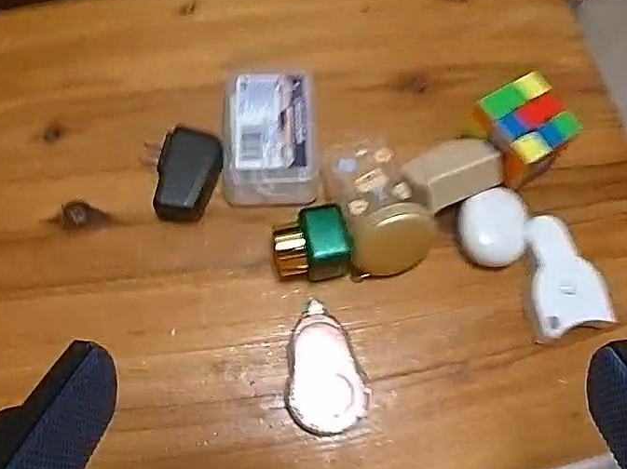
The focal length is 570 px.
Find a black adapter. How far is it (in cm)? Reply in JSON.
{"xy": [192, 155], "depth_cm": 34.3}
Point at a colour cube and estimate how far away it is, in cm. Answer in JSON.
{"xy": [523, 118], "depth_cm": 34.9}
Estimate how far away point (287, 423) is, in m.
0.303
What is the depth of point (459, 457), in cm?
30.4
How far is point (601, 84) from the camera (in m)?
0.442
